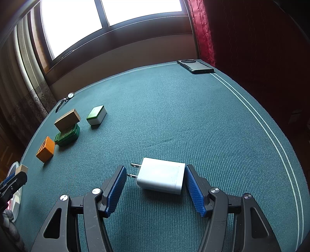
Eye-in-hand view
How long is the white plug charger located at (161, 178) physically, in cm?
Looks like 4.3 cm.
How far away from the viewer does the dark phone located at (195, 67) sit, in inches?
Approximately 12.5 in.
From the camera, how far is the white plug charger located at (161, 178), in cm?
That's 10.3 cm.
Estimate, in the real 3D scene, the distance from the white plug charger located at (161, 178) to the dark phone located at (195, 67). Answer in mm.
Around 356 mm.
